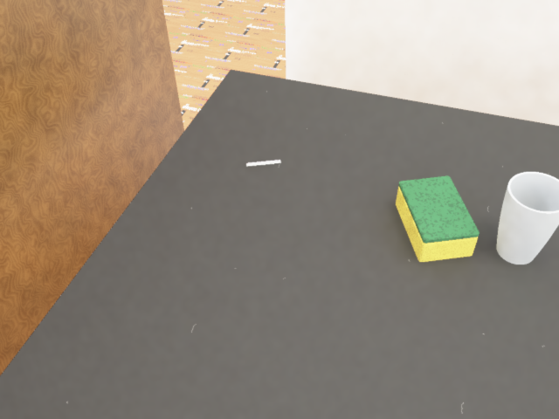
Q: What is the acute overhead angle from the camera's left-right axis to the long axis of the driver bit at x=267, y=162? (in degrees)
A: 7°
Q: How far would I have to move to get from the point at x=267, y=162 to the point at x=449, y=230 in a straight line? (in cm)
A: 23.0 centimeters
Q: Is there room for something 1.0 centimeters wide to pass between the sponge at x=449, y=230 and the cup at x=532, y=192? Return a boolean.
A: True
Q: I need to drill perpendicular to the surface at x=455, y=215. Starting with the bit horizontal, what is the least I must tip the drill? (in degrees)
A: 90°
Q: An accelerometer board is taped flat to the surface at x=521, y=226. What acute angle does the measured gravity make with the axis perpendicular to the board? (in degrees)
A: 85°
